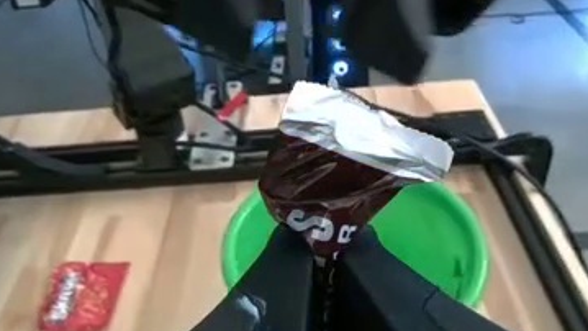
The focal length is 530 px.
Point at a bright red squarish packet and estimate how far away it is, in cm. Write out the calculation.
Location: (77, 308)
Edge pixels: (46, 299), (117, 299)
Apparent size = 117 - 46 = 71 px
Physical size: about 6.9 cm
Distance from the camera = focal length * physical size / apparent size = 530 * 6.9 / 71 = 51.5 cm
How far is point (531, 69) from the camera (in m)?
2.400
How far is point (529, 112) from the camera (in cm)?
213.7
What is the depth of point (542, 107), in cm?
214.7
